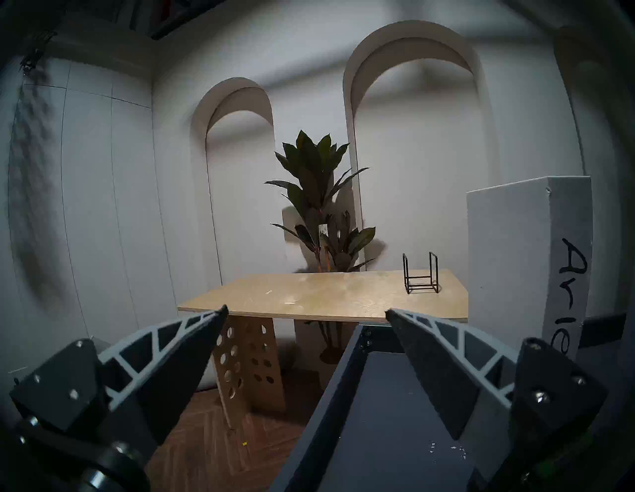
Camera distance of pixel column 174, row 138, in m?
Around 1.877 metres.
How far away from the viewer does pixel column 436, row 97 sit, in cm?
134.0 centimetres from the camera.
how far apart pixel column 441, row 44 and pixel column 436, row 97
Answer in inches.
The distance is about 14.8 inches.
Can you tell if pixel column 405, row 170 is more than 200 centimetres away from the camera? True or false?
false
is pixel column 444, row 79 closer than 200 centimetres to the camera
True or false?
true
